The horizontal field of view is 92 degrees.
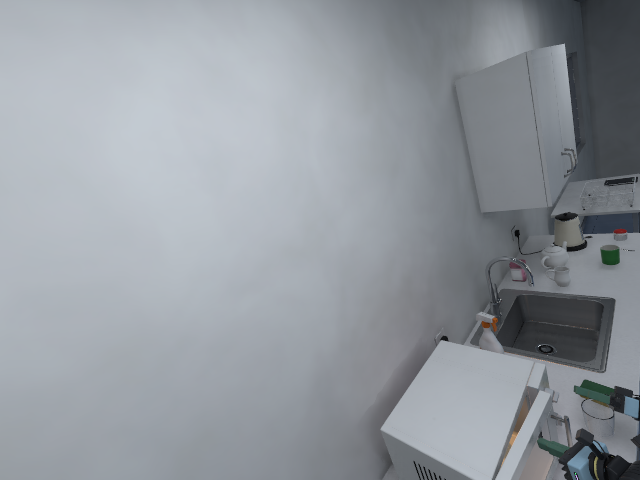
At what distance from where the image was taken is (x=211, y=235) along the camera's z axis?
704mm

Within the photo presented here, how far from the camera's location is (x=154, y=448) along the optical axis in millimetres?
616

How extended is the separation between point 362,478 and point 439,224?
1.04m

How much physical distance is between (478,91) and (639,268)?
1.29 meters

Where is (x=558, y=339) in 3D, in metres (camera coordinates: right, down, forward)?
(1.247, 0.520, 1.606)

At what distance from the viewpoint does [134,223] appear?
0.60 m

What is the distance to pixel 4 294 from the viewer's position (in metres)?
0.48

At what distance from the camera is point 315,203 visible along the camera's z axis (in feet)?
3.01

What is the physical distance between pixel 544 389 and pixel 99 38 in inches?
57.74

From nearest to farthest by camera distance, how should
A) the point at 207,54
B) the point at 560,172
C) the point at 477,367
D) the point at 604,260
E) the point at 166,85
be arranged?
1. the point at 166,85
2. the point at 207,54
3. the point at 477,367
4. the point at 560,172
5. the point at 604,260

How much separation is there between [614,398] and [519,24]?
264.4 centimetres

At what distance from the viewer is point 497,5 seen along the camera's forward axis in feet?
6.62

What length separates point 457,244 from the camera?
5.071ft

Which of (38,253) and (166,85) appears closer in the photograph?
(38,253)

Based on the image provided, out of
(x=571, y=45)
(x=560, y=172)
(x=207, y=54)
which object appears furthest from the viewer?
(x=571, y=45)

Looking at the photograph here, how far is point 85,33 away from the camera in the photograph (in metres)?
0.56

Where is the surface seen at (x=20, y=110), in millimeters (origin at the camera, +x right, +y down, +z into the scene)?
(-485, -210, 498)

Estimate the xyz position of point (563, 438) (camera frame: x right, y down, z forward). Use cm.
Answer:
(81.2, 66.2, 102.5)

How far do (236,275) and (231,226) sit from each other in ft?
0.39

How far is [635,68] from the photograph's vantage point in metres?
4.17

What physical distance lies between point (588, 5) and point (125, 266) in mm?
6344

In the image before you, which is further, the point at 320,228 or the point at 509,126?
the point at 509,126

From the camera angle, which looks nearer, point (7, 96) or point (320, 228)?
point (7, 96)
